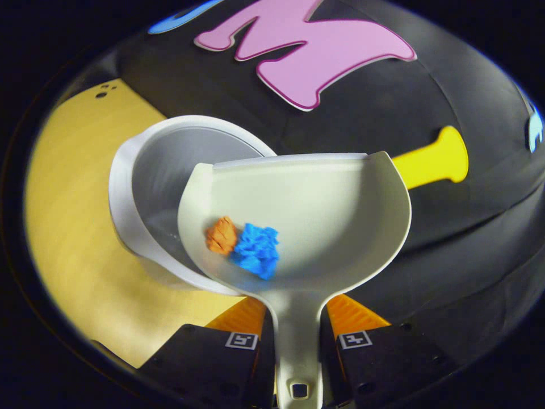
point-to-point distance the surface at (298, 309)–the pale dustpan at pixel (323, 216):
10 cm
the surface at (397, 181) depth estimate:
14 cm
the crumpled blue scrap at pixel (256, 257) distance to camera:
15 cm
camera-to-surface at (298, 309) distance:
10 cm
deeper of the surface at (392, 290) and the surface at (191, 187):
the surface at (392, 290)
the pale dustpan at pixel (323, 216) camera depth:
16 cm
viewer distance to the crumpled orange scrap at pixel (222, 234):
16 cm
